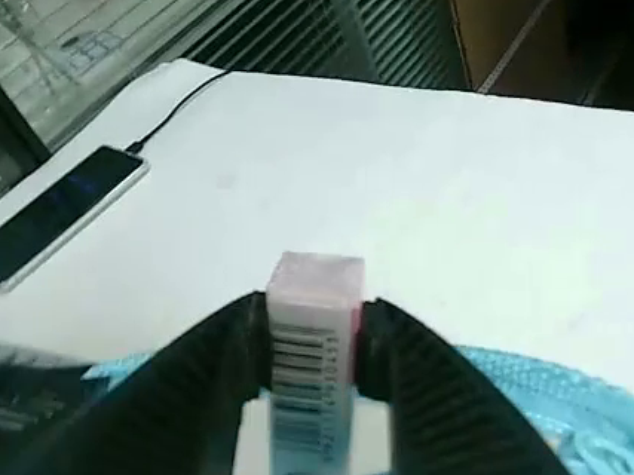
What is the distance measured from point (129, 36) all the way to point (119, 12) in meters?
0.029

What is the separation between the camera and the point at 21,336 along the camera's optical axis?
1.470 ft

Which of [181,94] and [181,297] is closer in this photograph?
[181,297]

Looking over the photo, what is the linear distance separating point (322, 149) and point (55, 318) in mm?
216

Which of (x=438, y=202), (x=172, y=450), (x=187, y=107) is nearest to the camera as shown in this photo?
(x=172, y=450)

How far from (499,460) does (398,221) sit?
1.091 feet

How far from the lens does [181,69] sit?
621 mm

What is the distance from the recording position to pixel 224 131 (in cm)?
53.6

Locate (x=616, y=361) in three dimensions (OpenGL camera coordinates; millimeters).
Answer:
(143, -59, -320)

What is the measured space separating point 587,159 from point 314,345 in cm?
33.1

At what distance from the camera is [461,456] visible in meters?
0.089

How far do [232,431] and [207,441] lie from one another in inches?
0.63

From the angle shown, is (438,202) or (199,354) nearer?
(199,354)

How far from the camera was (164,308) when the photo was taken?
427 millimetres

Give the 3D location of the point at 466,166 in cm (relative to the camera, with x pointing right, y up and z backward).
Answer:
(9.7, 4.6, -43.1)

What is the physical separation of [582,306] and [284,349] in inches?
10.16

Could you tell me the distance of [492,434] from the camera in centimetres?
9.4

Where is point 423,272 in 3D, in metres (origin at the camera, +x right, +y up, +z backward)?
(0.062, -0.020, -0.386)

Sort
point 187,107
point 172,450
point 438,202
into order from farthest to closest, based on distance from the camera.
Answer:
point 187,107 > point 438,202 > point 172,450

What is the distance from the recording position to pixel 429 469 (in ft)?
0.286

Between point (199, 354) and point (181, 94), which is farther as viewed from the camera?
point (181, 94)

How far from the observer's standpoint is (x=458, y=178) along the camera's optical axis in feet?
1.403

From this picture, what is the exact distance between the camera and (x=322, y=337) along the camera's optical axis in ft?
0.418
